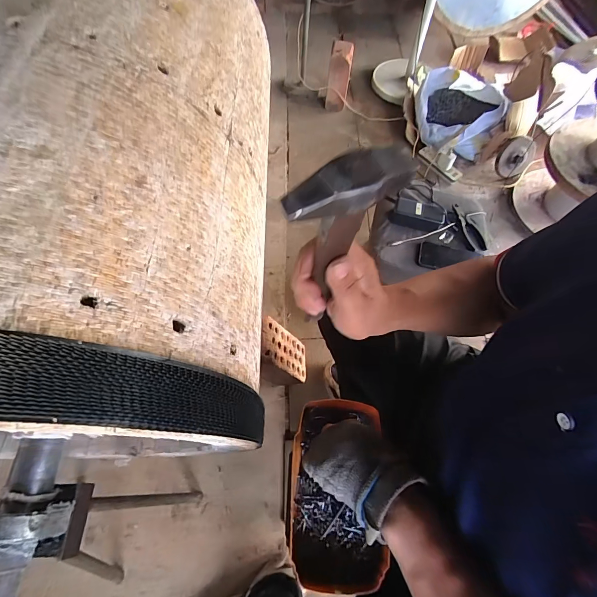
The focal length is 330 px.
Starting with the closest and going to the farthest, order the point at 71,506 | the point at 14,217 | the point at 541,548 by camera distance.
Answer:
the point at 541,548, the point at 14,217, the point at 71,506

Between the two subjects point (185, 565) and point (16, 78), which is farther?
point (185, 565)

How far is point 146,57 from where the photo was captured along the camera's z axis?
0.461 m

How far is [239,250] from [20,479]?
1.361 ft

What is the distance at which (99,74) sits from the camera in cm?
41.0

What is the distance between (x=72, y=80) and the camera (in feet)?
1.278

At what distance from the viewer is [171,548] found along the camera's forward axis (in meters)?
0.741

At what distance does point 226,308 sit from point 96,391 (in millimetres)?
180

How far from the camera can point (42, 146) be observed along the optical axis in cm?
33.9

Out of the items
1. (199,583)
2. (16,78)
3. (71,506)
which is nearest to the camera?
(16,78)

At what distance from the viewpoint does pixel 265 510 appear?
0.775 meters

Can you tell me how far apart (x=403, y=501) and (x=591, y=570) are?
0.180m

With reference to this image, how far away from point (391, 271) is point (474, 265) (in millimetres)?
446

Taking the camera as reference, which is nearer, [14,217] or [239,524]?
[14,217]

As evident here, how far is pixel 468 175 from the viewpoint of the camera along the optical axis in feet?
4.230

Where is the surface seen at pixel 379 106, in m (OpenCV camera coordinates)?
(0.360, -0.848, 1.451)

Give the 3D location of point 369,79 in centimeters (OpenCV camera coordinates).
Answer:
(34.6, -107.0, 160.2)

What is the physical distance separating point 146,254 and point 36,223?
0.096m

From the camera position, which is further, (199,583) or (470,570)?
(199,583)

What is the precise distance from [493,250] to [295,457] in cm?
100.7

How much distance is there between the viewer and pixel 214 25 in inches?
23.63

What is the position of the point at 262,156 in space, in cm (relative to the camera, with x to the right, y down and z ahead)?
(-7.3, -28.9, 66.8)

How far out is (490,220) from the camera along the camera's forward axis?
46.99 inches
